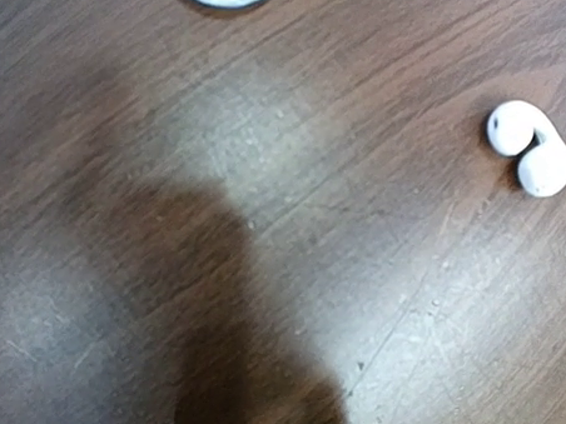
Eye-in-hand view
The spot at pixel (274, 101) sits ten centimetres from the camera.
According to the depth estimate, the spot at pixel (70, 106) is nine centimetres from the camera.
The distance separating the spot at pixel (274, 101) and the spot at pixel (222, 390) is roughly seven centimetres.
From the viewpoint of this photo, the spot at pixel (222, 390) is ten centimetres away.
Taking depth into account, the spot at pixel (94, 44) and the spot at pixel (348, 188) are seven centimetres apart.
